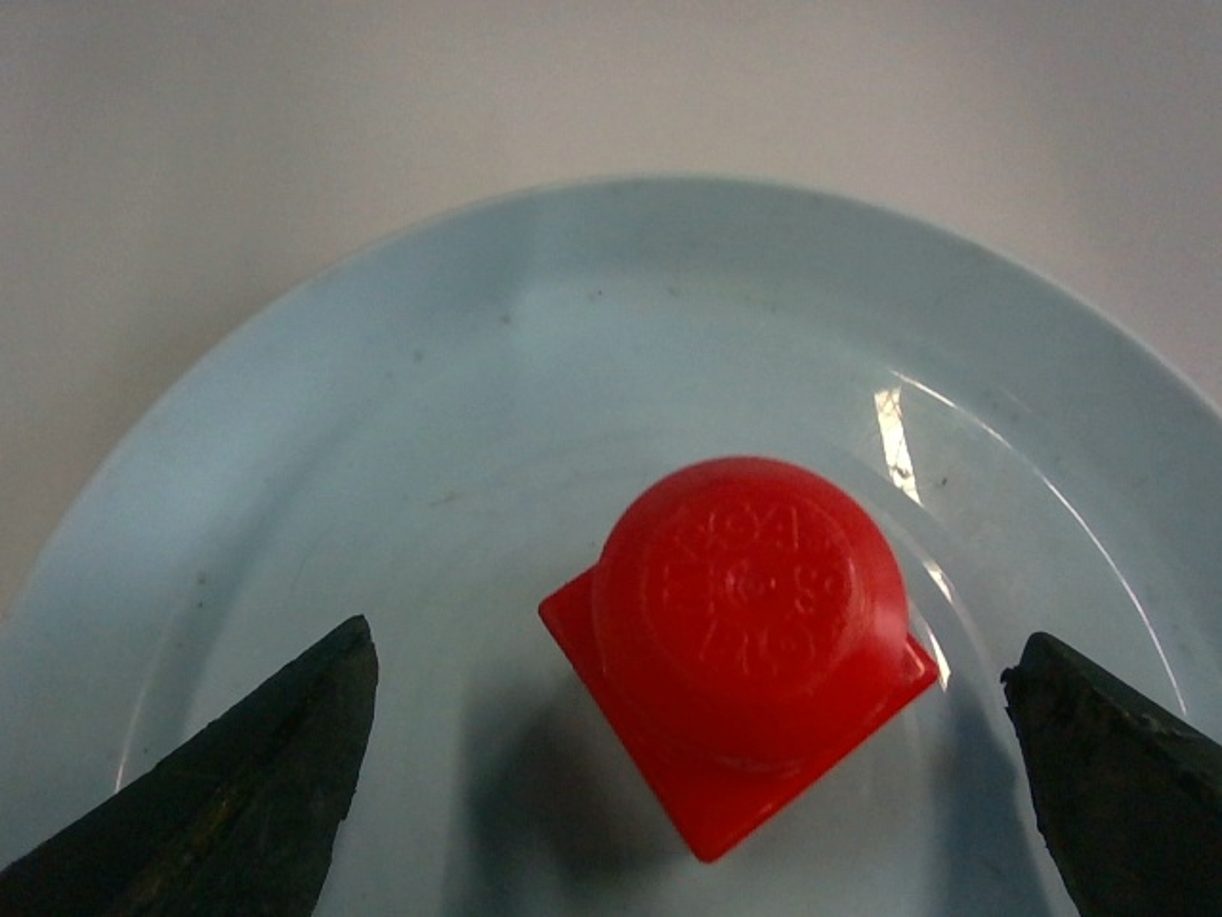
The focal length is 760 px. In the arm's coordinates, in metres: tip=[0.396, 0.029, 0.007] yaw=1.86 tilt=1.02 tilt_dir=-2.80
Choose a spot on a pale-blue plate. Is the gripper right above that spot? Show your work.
Pale-blue plate: at (380, 423)
Going straight down, the gripper lands at: (691, 646)
Gap right in the image ~ -0.053 m
Gap up in the image ~ 0.041 m
Image right, in the arm's axes = (cos(yaw), sin(yaw)) = (cos(1.86), sin(1.86)) = (-0.285, 0.958)
Image up, in the arm's axes = (-sin(yaw), cos(yaw)) = (-0.958, -0.285)
Move = gap right * image right + gap up * image up = -0.053 * (-0.285, 0.958) + 0.041 * (-0.958, -0.285) = (-0.024, -0.062) m
Goal = tip + move = (0.396, 0.029) + (-0.024, -0.062) = (0.372, -0.033) m
Distance to move = sqrt((-0.024)**2 + (-0.062)**2) = 0.066 m
Lined up (within 0.02 m)? 0.066 >= 0.02, so no
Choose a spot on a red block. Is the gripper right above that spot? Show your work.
Red block: at (745, 640)
Going straight down, the gripper lands at: (691, 646)
Gap right in the image ~ 0.005 m
Gap up in the image ~ -0.008 m
Image right, in the arm's axes = (cos(yaw), sin(yaw)) = (cos(1.86), sin(1.86)) = (-0.285, 0.958)
Image up, in the arm's axes = (-sin(yaw), cos(yaw)) = (-0.958, -0.285)
Move = gap right * image right + gap up * image up = 0.005 * (-0.285, 0.958) + (-0.008) * (-0.958, -0.285) = (0.006, 0.007) m
Goal = tip + move = (0.396, 0.029) + (0.006, 0.007) = (0.402, 0.036) m
Distance to move = sqrt(0.006**2 + 0.007**2) = 0.009 m
Lined up (within 0.02 m)? 0.009 < 0.02, so yes
